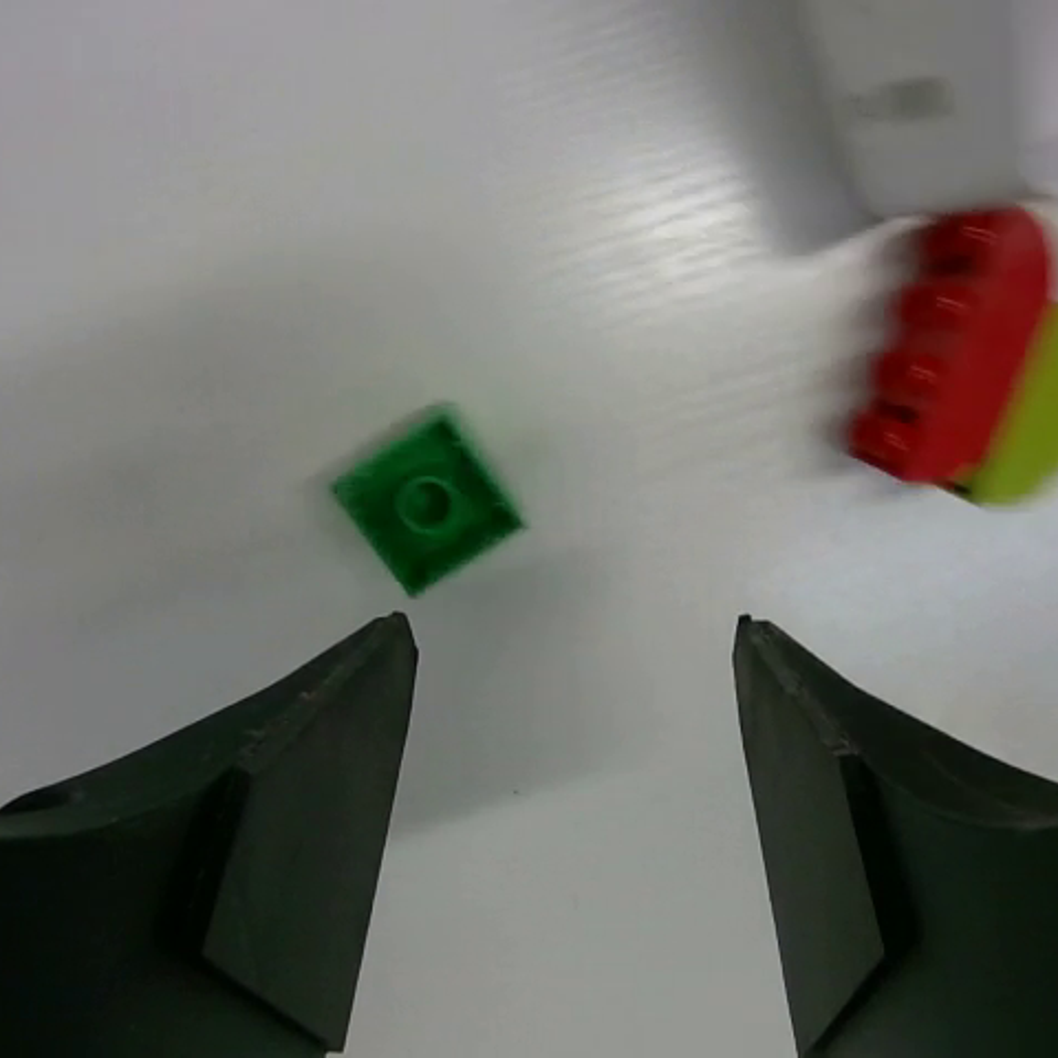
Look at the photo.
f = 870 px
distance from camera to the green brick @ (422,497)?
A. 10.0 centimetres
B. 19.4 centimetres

B

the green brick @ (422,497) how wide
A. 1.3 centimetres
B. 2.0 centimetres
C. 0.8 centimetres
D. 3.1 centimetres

D

